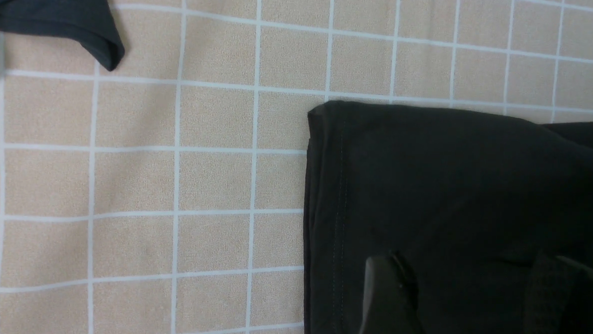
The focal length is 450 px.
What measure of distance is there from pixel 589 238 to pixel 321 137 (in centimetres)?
23.0

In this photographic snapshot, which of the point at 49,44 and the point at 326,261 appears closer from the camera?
the point at 49,44

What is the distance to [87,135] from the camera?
0.256 m

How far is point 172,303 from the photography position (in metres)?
0.280

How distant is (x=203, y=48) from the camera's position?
0.274m

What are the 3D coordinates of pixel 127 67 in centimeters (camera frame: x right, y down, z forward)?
(-9.6, -5.6, 25.9)

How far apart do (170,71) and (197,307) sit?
14.6cm

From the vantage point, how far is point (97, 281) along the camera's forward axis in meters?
0.266

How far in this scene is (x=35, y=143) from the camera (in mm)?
248

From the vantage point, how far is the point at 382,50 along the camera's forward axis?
31.0 cm

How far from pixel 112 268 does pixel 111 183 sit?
0.167 ft

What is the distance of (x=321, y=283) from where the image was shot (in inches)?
11.81

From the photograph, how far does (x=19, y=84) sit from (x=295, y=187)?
0.549 feet

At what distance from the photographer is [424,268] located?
1.030 feet

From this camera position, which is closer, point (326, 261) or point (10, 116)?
point (10, 116)

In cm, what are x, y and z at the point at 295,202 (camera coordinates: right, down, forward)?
(-0.1, 2.4, 29.9)

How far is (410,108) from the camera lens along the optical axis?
0.309 metres

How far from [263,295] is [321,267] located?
0.042 m

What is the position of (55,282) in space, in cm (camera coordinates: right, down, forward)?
(-13.8, 6.6, 25.8)

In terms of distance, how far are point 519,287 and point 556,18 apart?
0.677ft
